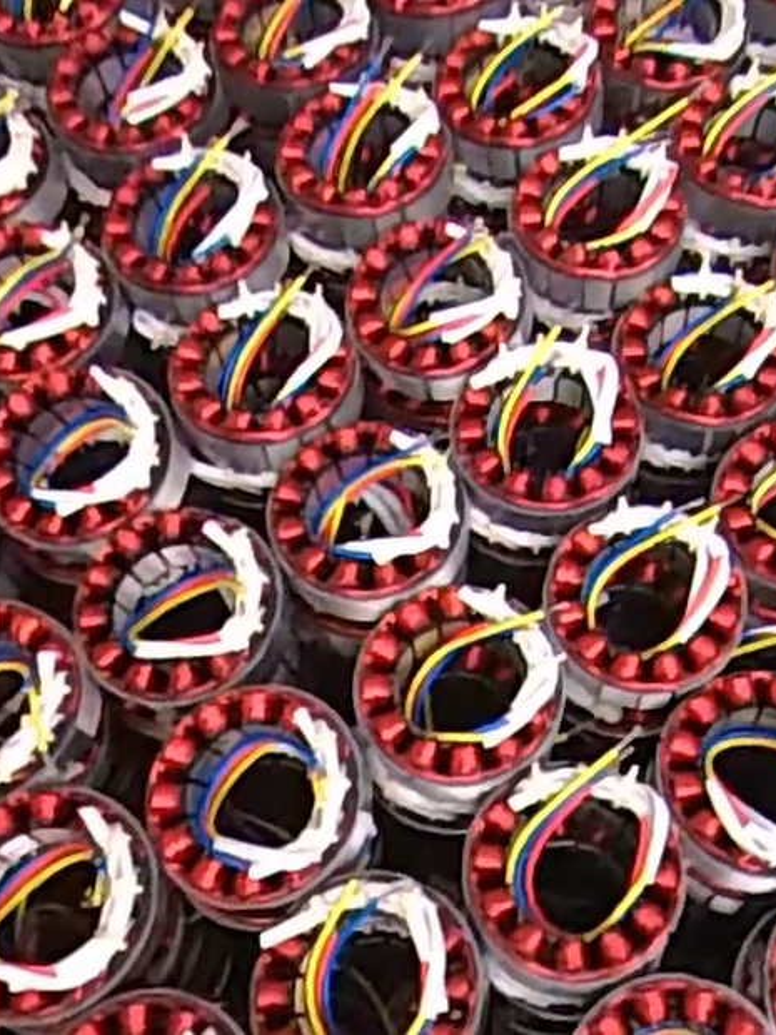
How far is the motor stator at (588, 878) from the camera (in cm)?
48.9
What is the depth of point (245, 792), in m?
0.469
